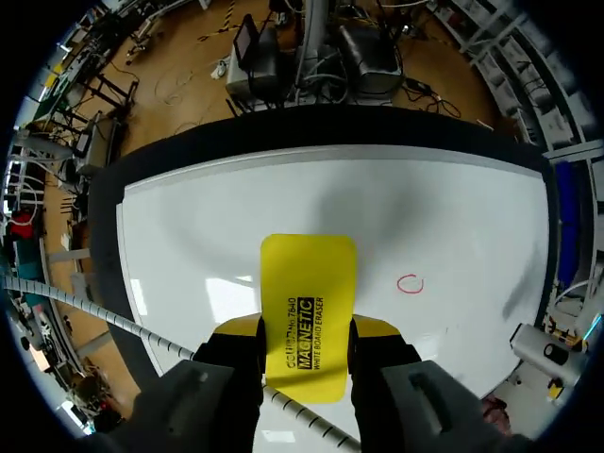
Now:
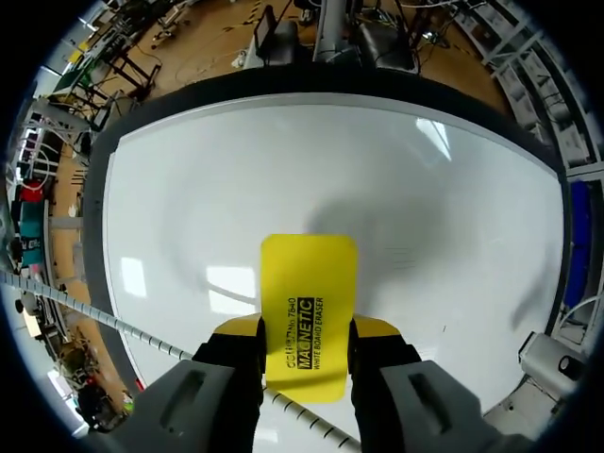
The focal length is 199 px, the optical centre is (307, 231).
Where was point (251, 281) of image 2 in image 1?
hidden
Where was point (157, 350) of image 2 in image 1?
hidden
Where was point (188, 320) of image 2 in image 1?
hidden
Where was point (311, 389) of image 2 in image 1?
moved
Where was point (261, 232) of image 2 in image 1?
hidden
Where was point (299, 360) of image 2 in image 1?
moved
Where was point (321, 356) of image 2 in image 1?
moved
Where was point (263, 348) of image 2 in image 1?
on the gripper
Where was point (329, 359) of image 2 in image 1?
moved
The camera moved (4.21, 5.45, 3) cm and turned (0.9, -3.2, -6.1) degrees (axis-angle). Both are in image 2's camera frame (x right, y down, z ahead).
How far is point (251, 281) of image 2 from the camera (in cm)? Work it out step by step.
In image 1: hidden, so can't triangulate
Depth ≈ 16.7 cm
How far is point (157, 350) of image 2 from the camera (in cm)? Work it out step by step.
In image 1: hidden, so can't triangulate
Depth ≈ 17.5 cm
